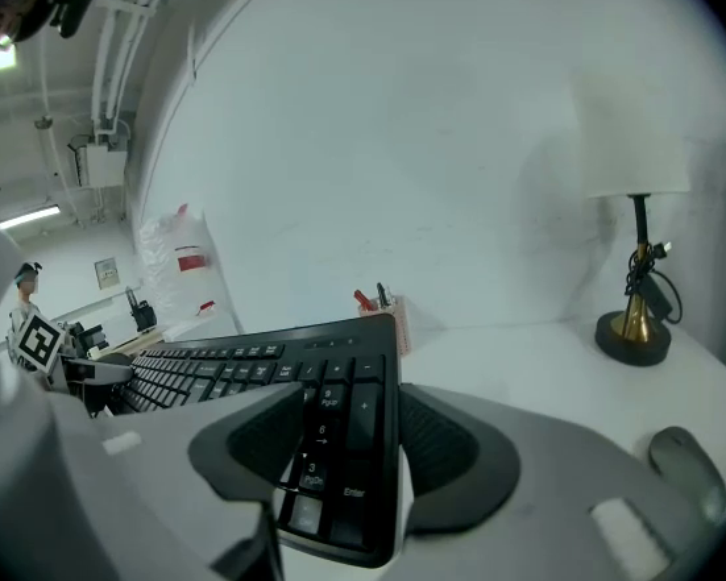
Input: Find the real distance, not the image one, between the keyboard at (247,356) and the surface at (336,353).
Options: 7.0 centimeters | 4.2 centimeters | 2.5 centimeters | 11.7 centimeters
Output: 7.0 centimeters
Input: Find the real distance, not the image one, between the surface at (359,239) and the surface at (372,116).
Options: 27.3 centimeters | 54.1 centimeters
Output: 27.3 centimeters
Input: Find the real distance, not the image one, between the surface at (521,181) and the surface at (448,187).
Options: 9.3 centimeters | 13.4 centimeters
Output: 13.4 centimeters
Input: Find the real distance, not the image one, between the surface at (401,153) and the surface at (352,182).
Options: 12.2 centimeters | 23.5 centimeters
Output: 12.2 centimeters
